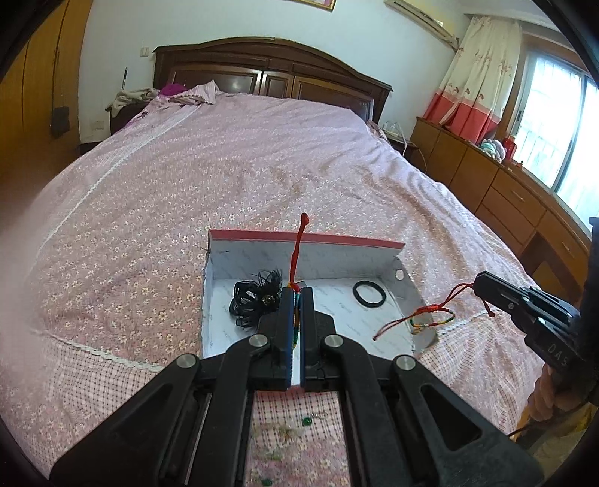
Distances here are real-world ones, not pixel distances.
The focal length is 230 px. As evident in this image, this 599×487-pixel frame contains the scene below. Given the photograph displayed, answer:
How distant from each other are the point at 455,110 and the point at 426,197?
1.762m

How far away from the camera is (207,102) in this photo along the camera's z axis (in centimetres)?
112.0

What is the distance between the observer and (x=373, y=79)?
160.0cm

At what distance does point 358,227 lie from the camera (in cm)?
47.0

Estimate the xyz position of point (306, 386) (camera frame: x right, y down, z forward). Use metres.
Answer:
(0.004, 0.049, 0.065)

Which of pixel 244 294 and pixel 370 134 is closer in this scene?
pixel 244 294

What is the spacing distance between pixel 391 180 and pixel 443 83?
6.854ft

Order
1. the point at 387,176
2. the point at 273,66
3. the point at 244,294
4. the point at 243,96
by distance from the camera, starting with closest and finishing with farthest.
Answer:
1. the point at 244,294
2. the point at 387,176
3. the point at 243,96
4. the point at 273,66

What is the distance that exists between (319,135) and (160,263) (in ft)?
3.075

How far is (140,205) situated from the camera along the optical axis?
14.56 inches

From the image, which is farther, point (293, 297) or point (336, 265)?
point (336, 265)

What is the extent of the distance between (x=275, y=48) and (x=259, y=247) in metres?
1.826

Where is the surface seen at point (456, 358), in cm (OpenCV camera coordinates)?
(24.7, 18.3, 25.5)

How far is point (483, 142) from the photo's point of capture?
1.398 metres

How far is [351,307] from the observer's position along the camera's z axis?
12.04 inches

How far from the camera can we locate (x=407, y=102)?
71.96 inches

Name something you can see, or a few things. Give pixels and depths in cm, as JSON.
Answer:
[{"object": "bed", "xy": [262, 169], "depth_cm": 57.3}, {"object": "open box", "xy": [337, 259], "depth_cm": 31.6}]

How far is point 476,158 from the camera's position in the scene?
4.406ft
